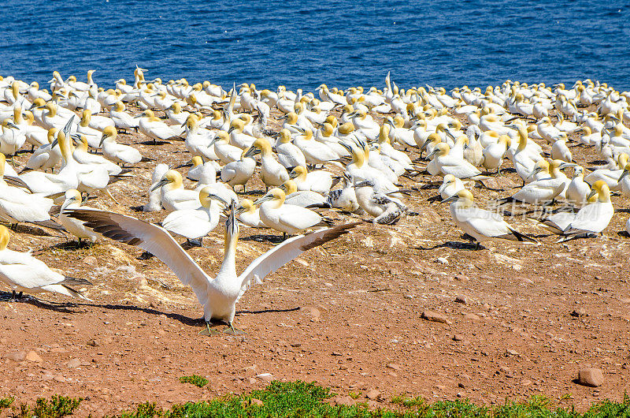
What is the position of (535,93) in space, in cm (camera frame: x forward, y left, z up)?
(5066, -807, 423)

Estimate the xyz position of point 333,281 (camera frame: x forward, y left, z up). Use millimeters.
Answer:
(15805, -212, -824)

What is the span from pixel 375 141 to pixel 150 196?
10.9m

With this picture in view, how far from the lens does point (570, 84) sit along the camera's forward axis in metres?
69.2

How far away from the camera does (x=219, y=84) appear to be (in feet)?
222

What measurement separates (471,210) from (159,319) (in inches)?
285

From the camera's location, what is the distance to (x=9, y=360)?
9.71 meters

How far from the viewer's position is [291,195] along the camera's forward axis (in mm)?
19812

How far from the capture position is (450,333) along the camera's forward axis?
1272cm

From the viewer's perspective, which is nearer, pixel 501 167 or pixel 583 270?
pixel 583 270

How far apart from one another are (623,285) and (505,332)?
148 inches

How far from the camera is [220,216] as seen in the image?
1981 centimetres

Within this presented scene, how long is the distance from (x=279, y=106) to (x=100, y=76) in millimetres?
31157

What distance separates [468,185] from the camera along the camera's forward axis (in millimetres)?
25375

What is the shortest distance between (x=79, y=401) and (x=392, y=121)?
86.0ft

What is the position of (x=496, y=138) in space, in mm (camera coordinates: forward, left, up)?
(29766, -3909, 1518)

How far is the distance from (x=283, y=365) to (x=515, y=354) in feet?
7.33

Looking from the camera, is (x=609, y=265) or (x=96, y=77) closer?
(x=609, y=265)

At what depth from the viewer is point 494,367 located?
11.4m

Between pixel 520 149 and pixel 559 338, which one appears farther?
pixel 520 149

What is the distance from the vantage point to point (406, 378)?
10719 mm

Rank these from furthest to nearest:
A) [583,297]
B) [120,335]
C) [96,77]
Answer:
1. [96,77]
2. [583,297]
3. [120,335]

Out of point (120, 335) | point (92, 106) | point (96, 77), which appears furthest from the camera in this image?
point (96, 77)
